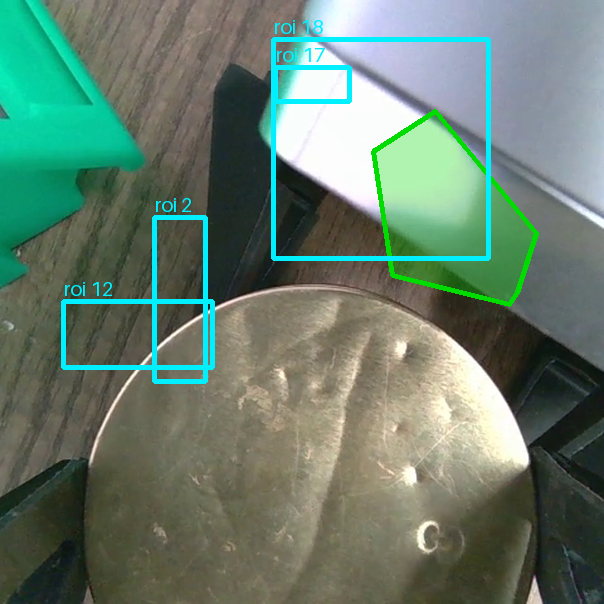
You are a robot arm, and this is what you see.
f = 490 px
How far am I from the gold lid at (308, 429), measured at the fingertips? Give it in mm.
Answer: Approx. 14 millimetres.
